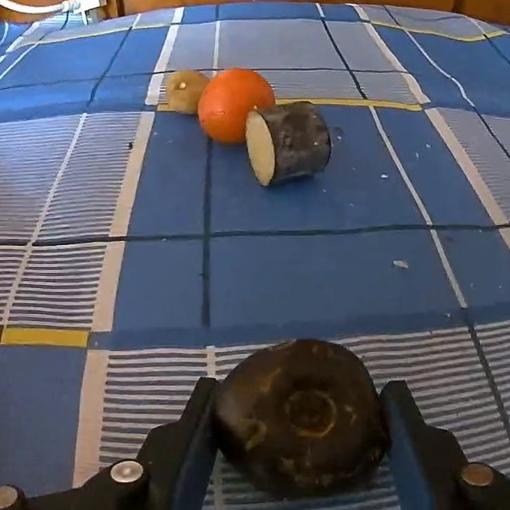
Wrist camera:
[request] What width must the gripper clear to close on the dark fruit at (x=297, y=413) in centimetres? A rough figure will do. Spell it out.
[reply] four centimetres
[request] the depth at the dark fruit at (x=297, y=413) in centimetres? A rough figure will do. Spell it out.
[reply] ten centimetres
